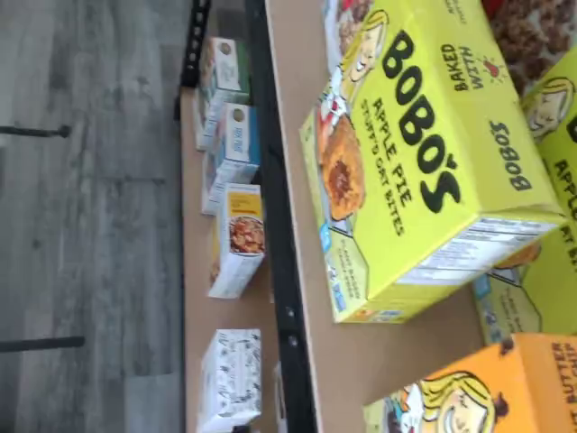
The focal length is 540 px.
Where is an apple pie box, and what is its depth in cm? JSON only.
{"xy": [429, 184], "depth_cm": 25.3}
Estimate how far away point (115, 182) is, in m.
1.17
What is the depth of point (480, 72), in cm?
26.0
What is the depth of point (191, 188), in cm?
112.7
